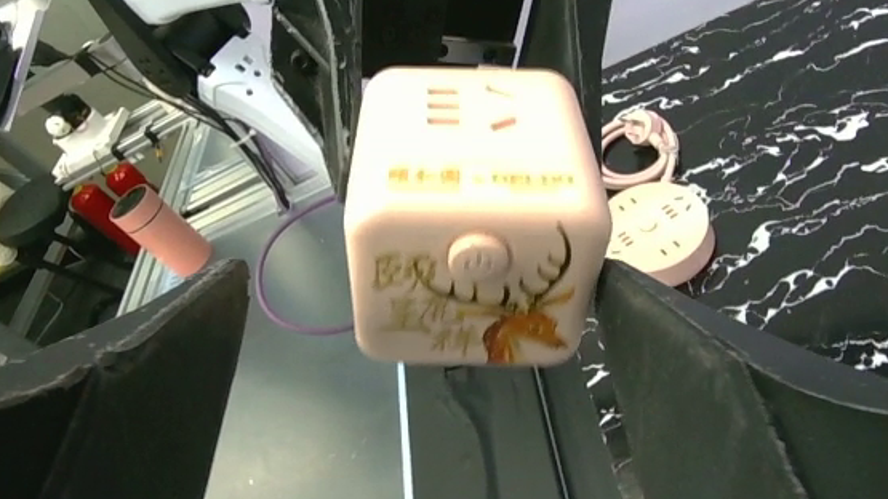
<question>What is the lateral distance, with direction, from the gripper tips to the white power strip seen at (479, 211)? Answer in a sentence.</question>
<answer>Centering the tool tip on the white power strip seen at (479, 211) calls for a sideways translation of 1.2 cm right.</answer>
